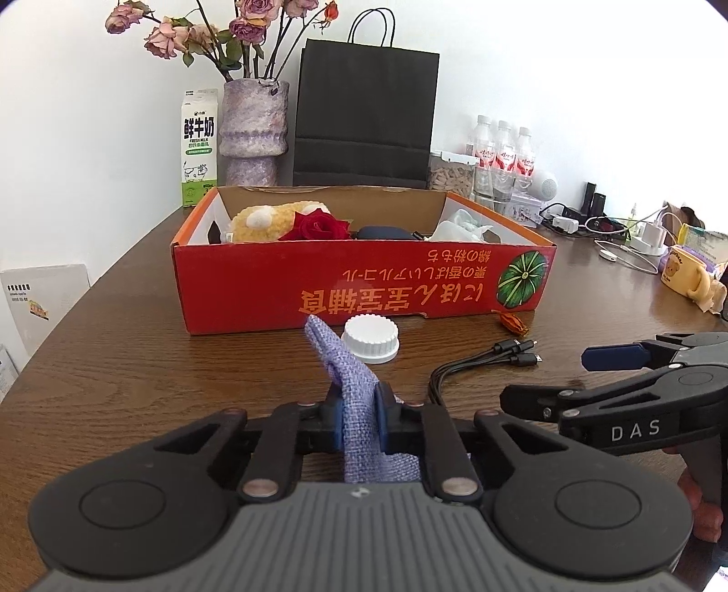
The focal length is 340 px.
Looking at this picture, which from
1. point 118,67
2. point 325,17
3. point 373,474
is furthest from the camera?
point 118,67

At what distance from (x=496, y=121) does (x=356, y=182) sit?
39.6 cm

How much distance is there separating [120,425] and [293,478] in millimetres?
156

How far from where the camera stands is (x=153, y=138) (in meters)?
0.58

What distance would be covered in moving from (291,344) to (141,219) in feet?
2.20

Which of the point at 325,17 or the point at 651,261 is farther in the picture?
the point at 651,261

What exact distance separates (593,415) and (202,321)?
0.24 meters

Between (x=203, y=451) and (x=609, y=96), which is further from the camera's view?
(x=609, y=96)

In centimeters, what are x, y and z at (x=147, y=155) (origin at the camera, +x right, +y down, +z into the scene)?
(-47.7, -33.3, 59.6)

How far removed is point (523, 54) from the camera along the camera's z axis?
0.60 metres

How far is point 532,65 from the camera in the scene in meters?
0.61

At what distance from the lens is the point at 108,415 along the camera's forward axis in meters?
0.15

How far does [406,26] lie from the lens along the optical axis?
21.62 inches

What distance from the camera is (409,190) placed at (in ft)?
1.49

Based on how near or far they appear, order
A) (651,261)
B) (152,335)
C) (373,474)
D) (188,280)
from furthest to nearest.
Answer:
(651,261) → (152,335) → (188,280) → (373,474)

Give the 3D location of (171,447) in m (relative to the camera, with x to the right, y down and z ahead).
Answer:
(-0.047, 0.035, 0.069)

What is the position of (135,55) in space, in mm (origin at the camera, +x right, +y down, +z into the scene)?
(-501, -552, 469)

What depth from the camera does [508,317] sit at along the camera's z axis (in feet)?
0.91

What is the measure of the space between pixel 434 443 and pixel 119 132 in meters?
0.85

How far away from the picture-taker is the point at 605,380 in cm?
22.3

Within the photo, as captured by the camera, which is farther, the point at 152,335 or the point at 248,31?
the point at 248,31

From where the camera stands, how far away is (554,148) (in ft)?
2.40

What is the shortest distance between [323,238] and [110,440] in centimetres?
21.1
